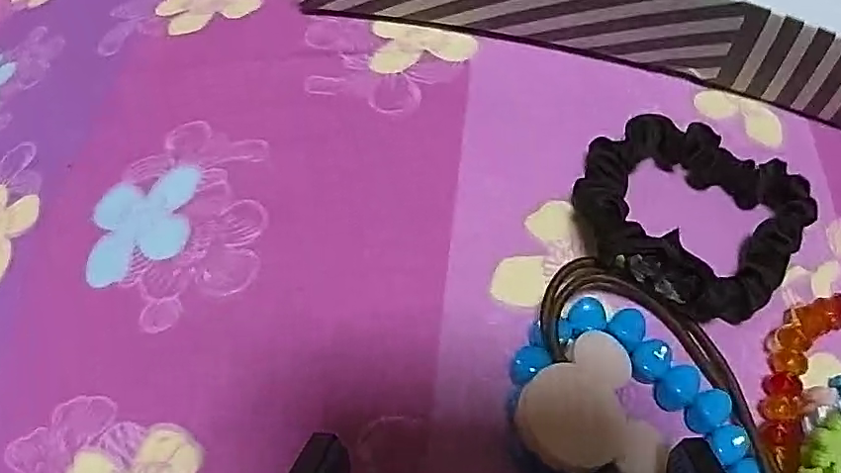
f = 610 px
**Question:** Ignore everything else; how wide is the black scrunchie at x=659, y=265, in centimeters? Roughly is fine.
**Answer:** 6 cm

